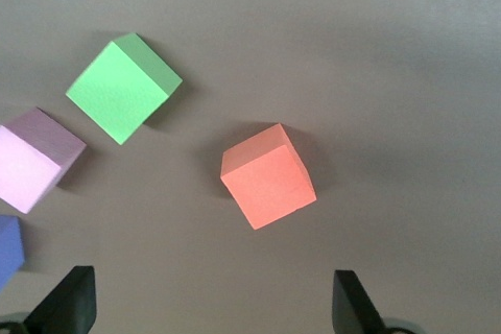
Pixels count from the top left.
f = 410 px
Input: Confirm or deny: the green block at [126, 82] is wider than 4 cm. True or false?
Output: True
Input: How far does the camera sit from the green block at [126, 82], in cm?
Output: Somewhere near 31.8 cm.
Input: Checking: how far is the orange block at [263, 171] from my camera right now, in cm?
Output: Around 34.0 cm.
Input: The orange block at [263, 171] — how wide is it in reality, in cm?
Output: Somewhere near 6.5 cm.
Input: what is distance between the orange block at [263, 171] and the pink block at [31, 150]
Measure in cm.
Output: Roughly 19.8 cm.
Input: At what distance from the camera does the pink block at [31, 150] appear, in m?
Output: It's roughly 0.342 m from the lens.
